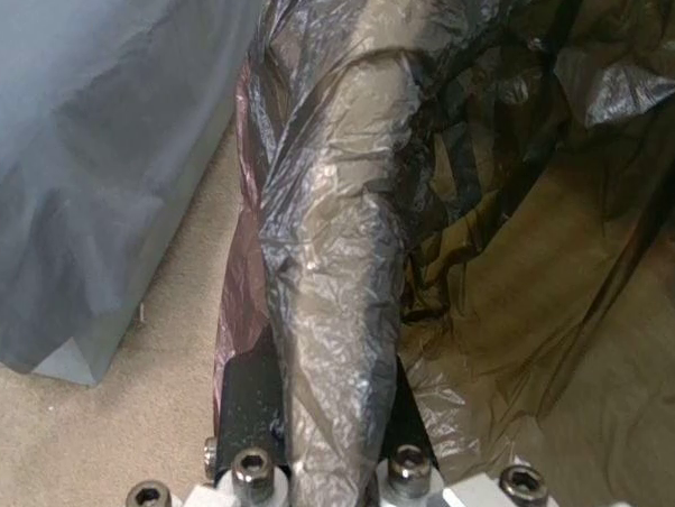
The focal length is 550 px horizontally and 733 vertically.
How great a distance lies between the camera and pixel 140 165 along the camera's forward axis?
0.548 metres

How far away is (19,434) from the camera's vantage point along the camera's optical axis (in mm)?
553

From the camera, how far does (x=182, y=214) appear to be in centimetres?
69.2

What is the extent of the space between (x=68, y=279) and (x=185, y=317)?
0.184m

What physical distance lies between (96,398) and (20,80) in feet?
0.892

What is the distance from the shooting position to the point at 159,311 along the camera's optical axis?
2.125 feet

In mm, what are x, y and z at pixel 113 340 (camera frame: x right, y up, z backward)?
(-255, -74, -591)

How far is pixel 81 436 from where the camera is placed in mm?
551

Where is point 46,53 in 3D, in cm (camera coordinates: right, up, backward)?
(-26.2, 13.6, -46.7)

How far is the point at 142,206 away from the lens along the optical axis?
54.6cm

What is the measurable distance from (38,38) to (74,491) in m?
0.334

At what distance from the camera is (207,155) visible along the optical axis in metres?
0.714

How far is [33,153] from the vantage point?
42.6 centimetres

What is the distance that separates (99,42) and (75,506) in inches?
13.53

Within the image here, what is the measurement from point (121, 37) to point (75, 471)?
336 millimetres

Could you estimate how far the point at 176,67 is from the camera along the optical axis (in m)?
0.604

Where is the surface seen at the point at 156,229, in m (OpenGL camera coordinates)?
(-0.206, 0.021, -0.600)
